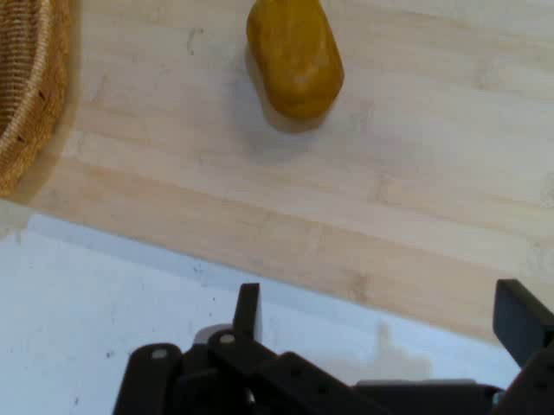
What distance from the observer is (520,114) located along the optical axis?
37.3cm

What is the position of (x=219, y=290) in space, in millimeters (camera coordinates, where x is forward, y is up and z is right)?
(383, -62, -43)

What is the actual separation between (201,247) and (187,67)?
0.144 metres

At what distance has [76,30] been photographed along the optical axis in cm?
43.5

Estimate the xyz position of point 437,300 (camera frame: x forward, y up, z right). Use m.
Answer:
(0.360, -0.064, 0.109)

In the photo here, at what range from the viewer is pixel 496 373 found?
34.6 centimetres

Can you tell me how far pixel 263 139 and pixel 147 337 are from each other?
0.170 metres

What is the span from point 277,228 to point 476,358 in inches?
6.31

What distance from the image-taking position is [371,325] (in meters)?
0.363

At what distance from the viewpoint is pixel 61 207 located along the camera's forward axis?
0.412 m

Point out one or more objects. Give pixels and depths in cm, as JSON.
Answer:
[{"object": "potato", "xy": [296, 59], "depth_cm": 33.9}, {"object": "cutting board", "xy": [415, 208], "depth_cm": 37.2}]

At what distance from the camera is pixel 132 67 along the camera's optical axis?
421 mm

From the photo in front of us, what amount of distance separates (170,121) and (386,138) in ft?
0.543

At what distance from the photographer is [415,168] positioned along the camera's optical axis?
1.235ft

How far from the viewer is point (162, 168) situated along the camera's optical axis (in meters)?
0.405
